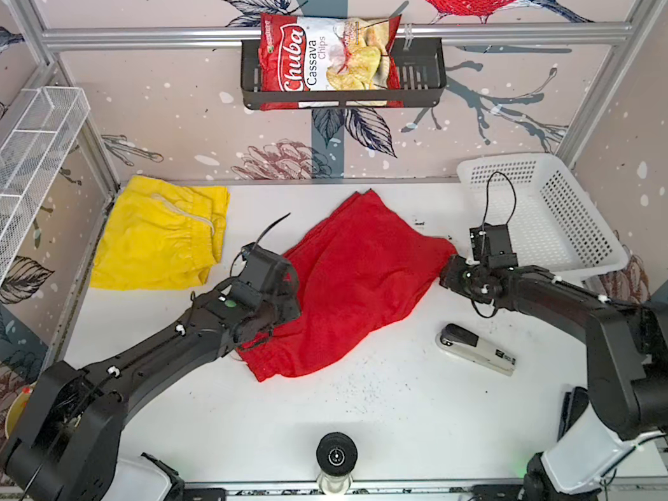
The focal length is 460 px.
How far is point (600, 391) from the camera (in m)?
0.50
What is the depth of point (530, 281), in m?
0.66
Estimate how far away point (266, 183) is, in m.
1.29
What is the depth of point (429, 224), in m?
1.15
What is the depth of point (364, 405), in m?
0.86
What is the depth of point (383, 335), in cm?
95.1
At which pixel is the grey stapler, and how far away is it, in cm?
(453, 338), 89.7 cm
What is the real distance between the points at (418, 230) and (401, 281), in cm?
21.4
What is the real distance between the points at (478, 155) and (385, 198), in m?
0.28
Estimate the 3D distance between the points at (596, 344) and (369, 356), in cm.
48.0
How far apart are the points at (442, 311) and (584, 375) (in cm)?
46.0
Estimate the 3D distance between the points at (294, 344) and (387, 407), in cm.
21.0
